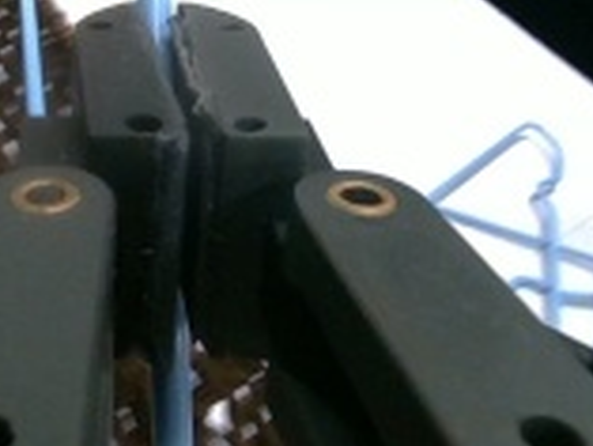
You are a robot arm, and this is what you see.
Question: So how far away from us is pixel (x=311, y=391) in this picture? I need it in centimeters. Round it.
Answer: ~9 cm

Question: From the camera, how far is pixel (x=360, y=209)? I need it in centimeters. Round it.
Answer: ~8 cm

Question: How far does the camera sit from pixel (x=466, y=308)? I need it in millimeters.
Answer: ~71 mm

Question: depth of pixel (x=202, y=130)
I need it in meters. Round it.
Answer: ~0.09 m

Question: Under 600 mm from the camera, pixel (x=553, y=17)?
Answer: no

